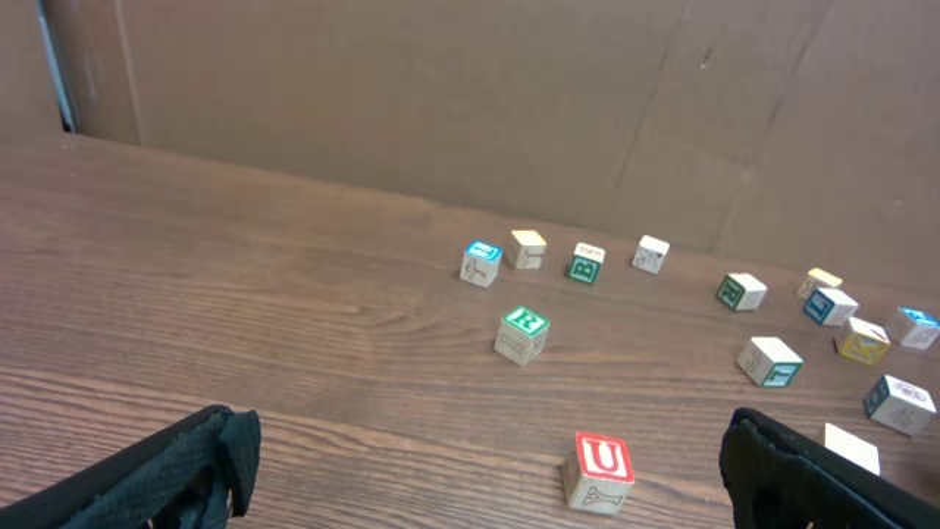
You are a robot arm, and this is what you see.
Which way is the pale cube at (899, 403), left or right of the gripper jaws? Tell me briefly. For the pale cube at (899, 403), it's right.
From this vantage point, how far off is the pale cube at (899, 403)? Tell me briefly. The depth is 372 millimetres.
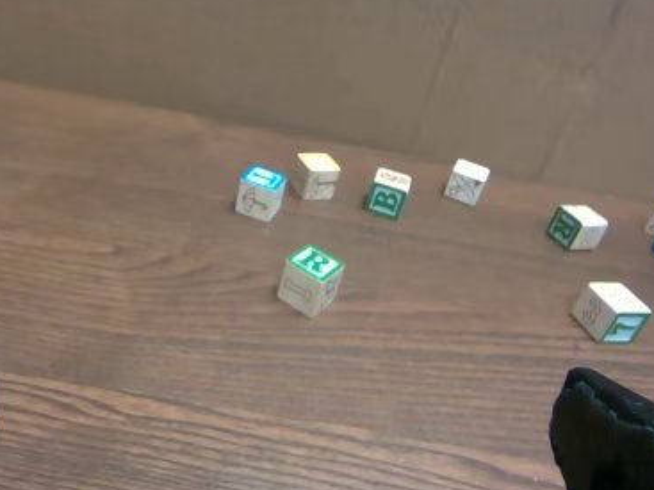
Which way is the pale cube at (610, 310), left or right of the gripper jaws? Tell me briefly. For the pale cube at (610, 310), it's right.
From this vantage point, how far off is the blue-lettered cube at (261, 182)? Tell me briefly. The depth is 450 millimetres.
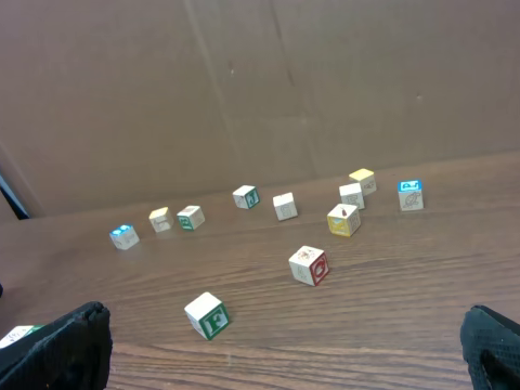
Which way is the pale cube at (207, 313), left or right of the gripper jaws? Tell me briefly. For the pale cube at (207, 313), it's left.
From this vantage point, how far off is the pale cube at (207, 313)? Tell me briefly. The depth is 348 millimetres.
